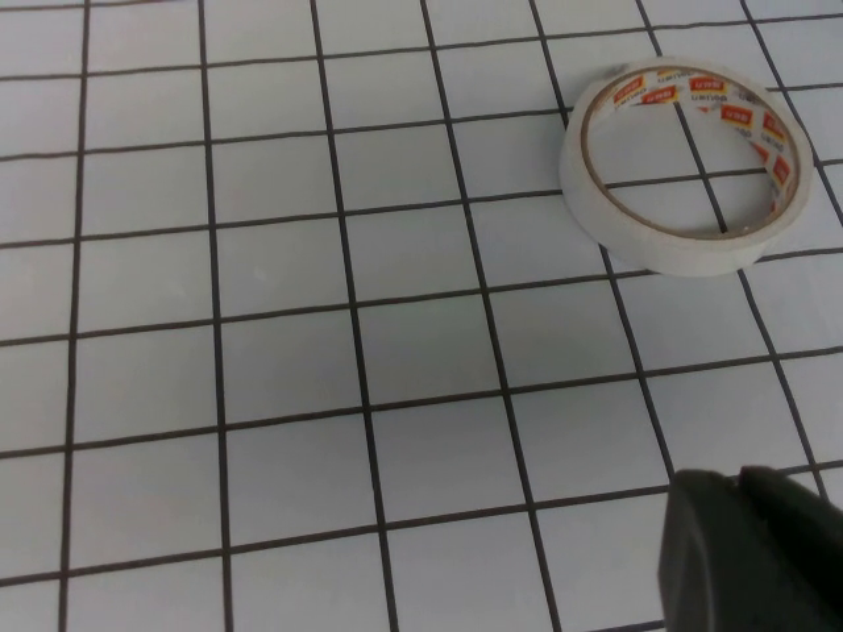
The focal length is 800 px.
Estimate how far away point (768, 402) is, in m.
0.298
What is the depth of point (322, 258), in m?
0.319
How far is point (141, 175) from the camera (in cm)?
33.5
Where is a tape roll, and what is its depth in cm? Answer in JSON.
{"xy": [704, 86], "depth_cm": 35.6}
